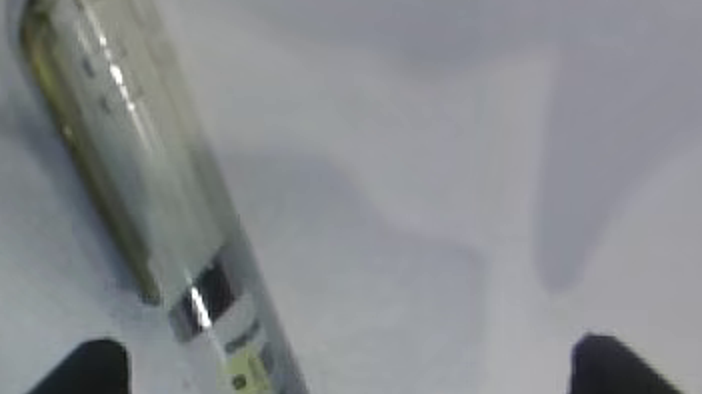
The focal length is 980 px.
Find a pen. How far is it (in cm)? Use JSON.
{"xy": [95, 41], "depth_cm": 11.7}
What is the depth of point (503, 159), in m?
0.131
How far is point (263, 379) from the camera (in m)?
0.134
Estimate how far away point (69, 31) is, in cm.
11.6
